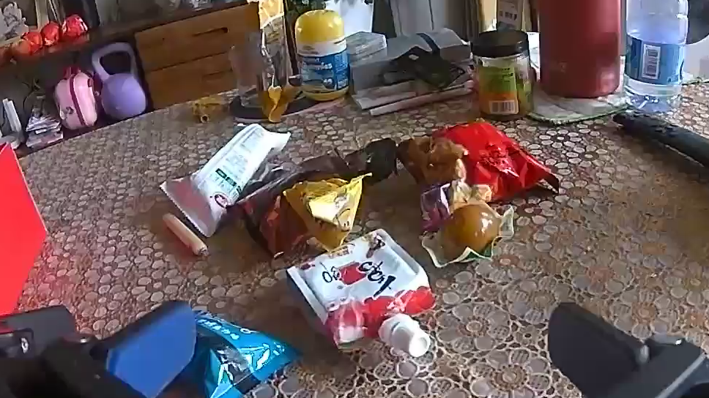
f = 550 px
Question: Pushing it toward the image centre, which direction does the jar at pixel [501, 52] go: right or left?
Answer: Left

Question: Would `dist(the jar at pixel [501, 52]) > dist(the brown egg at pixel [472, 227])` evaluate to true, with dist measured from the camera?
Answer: Yes

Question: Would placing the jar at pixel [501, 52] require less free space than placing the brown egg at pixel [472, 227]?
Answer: No

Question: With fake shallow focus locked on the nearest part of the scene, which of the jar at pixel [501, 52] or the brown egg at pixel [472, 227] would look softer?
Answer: The jar

